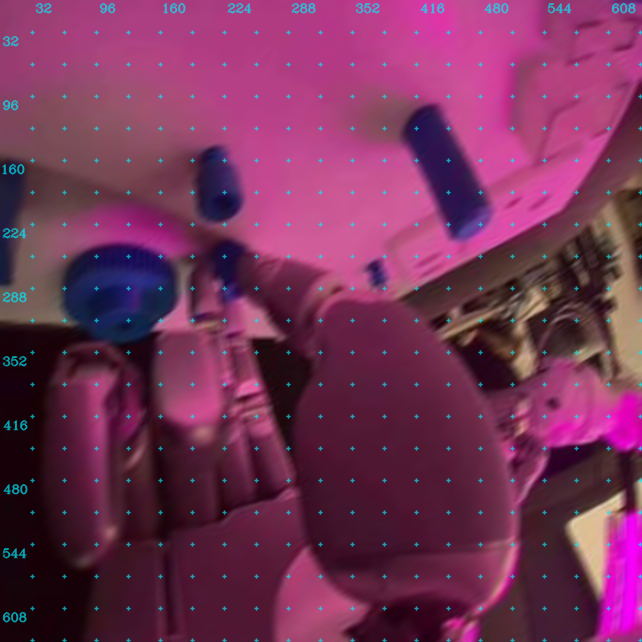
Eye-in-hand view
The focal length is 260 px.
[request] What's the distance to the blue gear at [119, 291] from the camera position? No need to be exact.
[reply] 9 cm.
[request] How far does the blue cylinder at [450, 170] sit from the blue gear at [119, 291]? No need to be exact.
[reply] 14 cm.
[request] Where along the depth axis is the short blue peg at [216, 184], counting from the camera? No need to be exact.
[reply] 6 cm.
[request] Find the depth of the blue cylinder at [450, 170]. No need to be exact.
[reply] 7 cm.
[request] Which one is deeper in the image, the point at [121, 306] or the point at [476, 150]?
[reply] The point at [476, 150].
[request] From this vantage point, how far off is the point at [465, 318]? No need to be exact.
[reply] 150 cm.
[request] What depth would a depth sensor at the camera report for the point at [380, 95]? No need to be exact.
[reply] 7 cm.
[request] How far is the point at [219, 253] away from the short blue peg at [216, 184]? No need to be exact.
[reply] 6 cm.
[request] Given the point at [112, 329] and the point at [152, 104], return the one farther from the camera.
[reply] The point at [112, 329].
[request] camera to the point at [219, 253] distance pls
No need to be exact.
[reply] 11 cm.
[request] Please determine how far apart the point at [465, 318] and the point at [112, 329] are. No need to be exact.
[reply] 174 cm.
